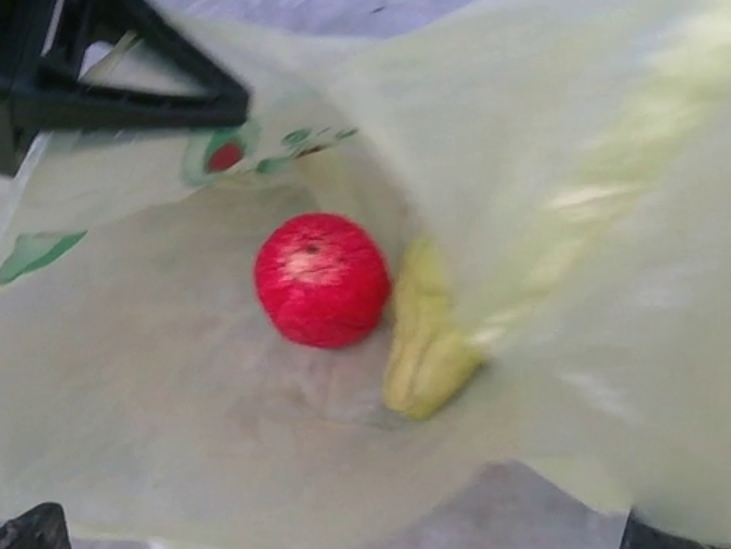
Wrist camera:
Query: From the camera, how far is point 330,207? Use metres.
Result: 0.379m
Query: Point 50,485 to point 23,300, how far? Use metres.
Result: 0.137m
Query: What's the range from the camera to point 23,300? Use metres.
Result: 0.373m
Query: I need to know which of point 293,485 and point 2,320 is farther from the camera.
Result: point 2,320
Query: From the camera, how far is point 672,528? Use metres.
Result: 0.081m
